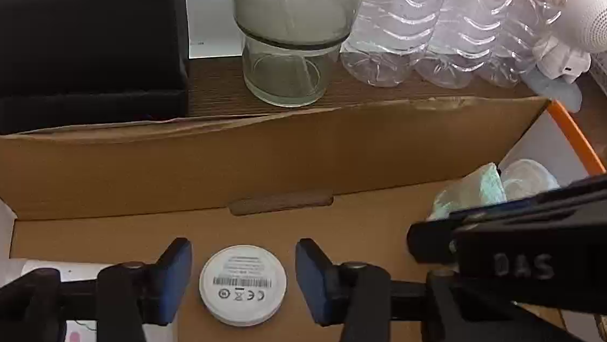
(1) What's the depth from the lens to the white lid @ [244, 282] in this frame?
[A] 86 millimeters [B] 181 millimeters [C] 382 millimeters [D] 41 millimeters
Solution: [B] 181 millimeters
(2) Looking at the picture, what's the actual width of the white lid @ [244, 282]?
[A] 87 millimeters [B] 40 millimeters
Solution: [B] 40 millimeters
